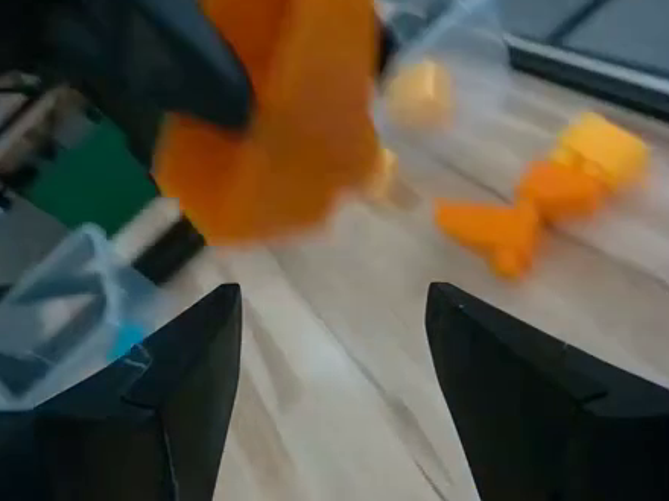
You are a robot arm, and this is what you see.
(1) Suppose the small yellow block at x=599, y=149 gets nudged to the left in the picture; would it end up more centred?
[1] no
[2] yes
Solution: 2
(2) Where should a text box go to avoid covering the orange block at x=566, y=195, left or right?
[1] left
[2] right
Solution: 1
